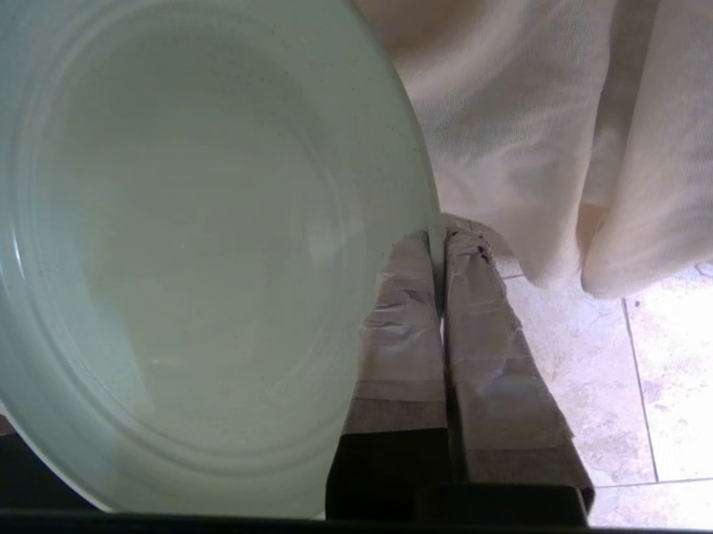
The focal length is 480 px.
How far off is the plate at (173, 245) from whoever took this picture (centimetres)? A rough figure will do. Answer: About 20 cm.
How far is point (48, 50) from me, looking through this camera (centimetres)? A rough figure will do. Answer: 17 cm.
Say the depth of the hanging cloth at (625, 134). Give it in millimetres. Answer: Approximately 197 mm.
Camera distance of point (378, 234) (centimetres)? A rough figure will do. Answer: 16 cm.
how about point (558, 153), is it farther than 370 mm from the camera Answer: No.
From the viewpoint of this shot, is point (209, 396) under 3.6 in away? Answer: No.
